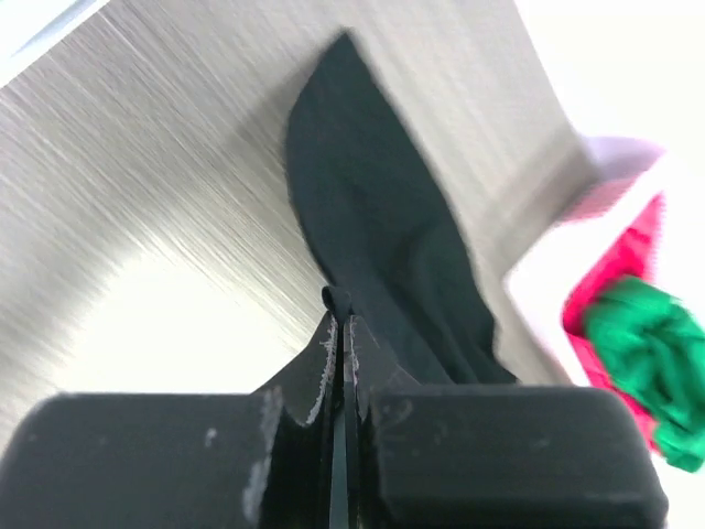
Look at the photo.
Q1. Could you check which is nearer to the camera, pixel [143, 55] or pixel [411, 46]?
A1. pixel [143, 55]

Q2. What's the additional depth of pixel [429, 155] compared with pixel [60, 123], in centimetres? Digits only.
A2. 14.2

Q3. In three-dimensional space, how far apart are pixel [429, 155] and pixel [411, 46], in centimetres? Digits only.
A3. 10.5

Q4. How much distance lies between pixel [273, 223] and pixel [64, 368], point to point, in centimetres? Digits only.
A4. 20.3

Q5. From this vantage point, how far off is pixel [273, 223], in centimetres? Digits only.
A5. 38.8

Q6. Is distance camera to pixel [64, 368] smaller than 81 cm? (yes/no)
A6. yes

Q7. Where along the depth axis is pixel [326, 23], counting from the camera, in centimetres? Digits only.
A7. 37.2

